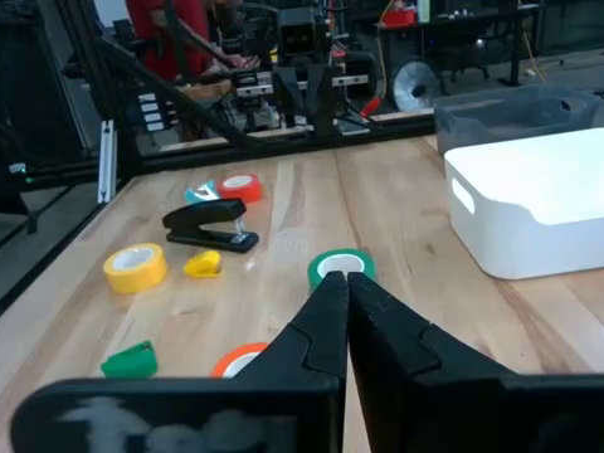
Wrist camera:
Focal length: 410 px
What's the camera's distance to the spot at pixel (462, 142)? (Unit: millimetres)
Approximately 560 mm.
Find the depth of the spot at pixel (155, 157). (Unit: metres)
Depth: 0.806 m.
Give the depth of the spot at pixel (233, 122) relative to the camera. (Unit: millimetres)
The camera is 832 mm from the spot at pixel (233, 122).
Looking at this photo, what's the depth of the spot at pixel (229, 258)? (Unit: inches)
Depth: 18.3 in.
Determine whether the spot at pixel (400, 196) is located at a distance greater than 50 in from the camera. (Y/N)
N
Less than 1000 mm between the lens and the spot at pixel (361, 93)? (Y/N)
Y
